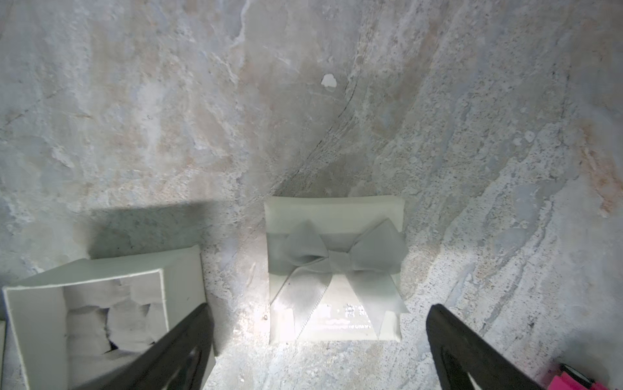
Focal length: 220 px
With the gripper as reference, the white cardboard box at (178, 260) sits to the left.
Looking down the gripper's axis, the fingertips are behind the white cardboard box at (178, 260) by 2.5 cm.
